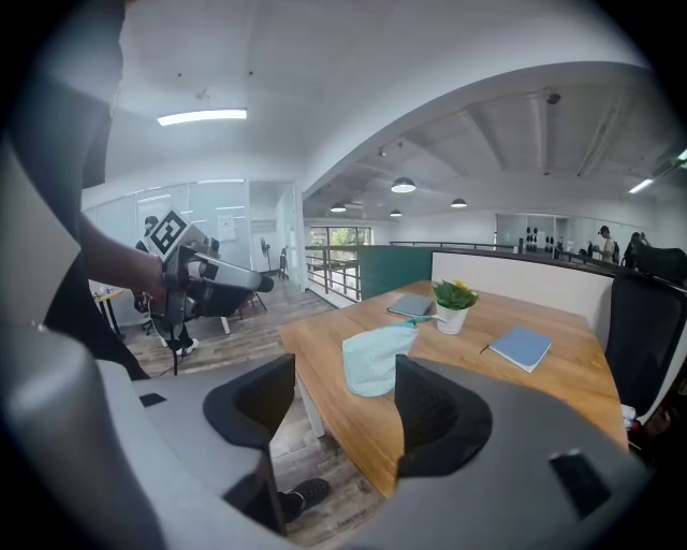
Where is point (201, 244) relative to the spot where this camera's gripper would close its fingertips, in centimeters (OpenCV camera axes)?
(-21.2, -9.9, 9.1)

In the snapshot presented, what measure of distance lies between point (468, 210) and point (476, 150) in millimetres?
1970

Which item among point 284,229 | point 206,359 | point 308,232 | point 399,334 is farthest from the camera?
point 308,232

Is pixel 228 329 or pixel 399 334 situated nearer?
pixel 399 334

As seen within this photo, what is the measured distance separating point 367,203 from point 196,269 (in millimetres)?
5790

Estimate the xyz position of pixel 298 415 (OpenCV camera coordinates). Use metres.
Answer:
(-0.307, 0.938, 0.862)

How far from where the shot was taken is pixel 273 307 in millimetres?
2669

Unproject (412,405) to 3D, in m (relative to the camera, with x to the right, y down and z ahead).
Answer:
(0.035, 0.067, 0.066)

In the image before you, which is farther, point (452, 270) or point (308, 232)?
point (308, 232)

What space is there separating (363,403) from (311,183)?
3113 mm

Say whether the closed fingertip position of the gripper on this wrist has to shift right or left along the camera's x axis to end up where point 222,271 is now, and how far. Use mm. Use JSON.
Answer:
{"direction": "left", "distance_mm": 153}

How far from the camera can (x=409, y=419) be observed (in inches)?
2.58

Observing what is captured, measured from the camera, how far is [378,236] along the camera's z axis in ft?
18.564

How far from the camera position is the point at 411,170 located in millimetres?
3991

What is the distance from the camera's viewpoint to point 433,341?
1.437ft

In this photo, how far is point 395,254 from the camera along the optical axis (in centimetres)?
125.9

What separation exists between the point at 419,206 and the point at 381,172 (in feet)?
5.951

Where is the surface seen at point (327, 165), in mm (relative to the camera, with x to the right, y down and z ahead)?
(-253, -1615, 2136)

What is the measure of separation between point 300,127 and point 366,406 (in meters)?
3.951

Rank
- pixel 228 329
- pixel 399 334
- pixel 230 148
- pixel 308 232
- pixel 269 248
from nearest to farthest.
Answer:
1. pixel 399 334
2. pixel 228 329
3. pixel 230 148
4. pixel 269 248
5. pixel 308 232

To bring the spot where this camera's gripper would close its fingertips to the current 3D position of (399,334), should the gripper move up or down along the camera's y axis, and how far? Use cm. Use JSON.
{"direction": "down", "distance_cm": 6.2}

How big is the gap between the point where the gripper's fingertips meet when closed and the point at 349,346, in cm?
21.7

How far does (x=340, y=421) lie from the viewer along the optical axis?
0.759 feet

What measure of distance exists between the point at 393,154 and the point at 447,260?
3.822m

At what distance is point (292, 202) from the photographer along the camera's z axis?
10.162 ft

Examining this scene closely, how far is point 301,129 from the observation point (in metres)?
2.519

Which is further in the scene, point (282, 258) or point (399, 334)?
point (282, 258)
